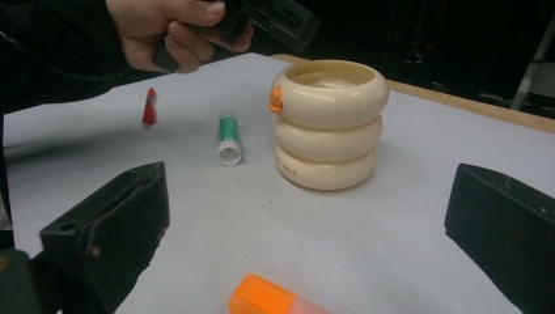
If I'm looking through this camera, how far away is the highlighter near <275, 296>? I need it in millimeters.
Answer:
~169 millimeters
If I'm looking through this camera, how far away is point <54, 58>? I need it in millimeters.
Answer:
~253 millimeters
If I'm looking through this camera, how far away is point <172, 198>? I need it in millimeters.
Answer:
~270 millimeters
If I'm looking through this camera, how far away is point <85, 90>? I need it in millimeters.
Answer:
~292 millimeters
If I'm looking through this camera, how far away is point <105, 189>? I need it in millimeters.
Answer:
~70 millimeters
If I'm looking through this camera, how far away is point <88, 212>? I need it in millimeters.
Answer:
~60 millimeters
